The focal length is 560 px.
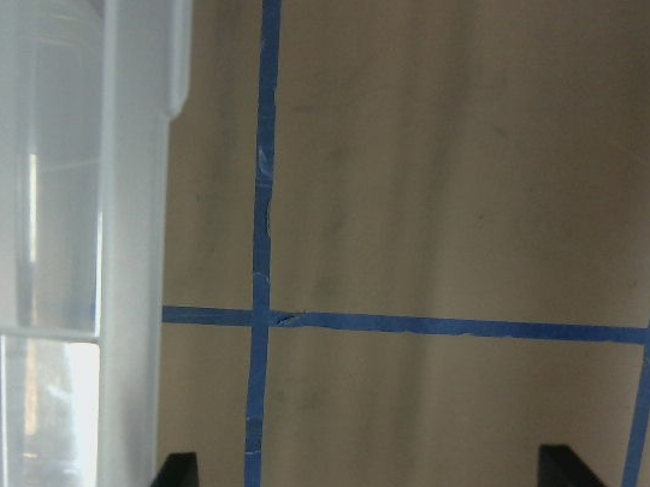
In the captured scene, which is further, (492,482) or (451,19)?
(492,482)

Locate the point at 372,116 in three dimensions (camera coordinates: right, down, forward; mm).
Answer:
(26, -70, 310)

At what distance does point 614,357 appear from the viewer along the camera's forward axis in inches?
13.21

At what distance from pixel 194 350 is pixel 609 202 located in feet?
0.83

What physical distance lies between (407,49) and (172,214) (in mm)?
157

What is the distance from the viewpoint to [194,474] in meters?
0.14

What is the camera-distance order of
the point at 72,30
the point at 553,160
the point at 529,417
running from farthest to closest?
the point at 529,417
the point at 553,160
the point at 72,30

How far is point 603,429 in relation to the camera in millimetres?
342

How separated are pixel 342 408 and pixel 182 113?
193 mm

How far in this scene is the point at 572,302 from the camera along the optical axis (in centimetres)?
33.0

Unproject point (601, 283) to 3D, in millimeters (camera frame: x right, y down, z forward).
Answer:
(162, 23, 329)

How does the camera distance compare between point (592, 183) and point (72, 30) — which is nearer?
point (72, 30)

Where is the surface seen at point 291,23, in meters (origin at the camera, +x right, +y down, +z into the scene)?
(-0.018, -0.117, 0.301)

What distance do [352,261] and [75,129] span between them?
0.17 metres

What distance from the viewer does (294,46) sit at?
0.30 m

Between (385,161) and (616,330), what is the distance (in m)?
0.17

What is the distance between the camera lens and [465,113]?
1.023 feet

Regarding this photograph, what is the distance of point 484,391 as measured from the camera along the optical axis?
335 millimetres

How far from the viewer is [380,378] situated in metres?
0.33

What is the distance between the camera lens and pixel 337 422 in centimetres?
33.4

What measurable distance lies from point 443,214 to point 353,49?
0.10 m

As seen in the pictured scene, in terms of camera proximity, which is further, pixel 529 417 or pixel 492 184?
pixel 529 417

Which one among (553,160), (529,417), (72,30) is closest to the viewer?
(72,30)
